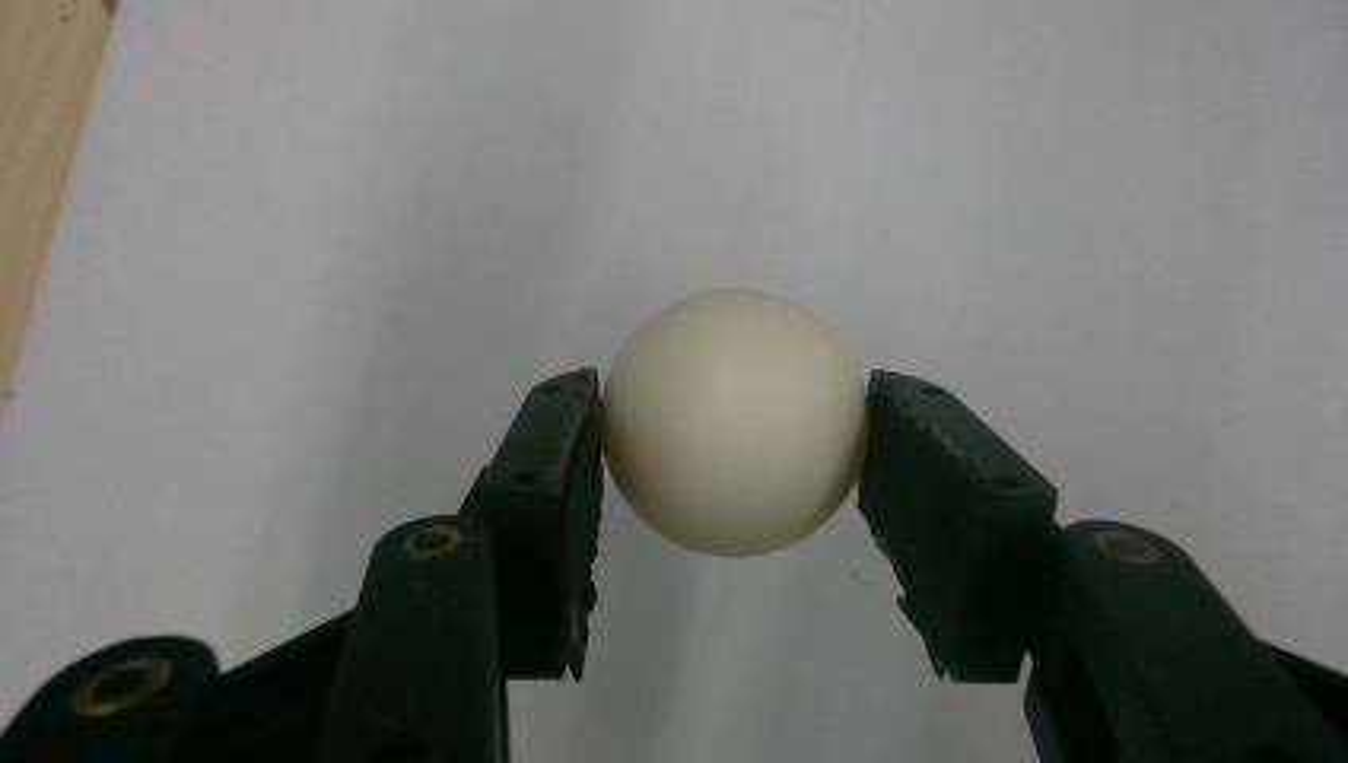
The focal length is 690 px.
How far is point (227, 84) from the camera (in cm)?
21.6
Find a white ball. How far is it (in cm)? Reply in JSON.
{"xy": [732, 389], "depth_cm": 8.5}
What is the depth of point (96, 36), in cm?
23.5
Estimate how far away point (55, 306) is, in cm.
21.7
